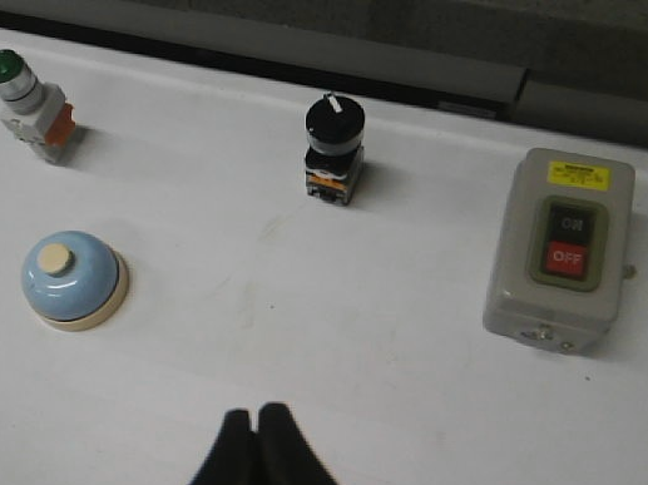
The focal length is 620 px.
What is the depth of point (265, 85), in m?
0.459
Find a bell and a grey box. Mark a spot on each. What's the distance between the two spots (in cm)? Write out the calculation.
Bell: pixel (74, 277), depth ≈ 36.9 cm
Grey box: pixel (558, 248), depth ≈ 32.2 cm
Difference across the image ≈ 26.5 cm
Depth difference = 36.9 − 32.2 = 4.7 cm
Total distance = √(difference across the image² + depth difference²) = √(26.5² + 4.7²) = 26.9 cm
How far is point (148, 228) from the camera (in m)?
0.419
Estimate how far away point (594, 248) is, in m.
0.320
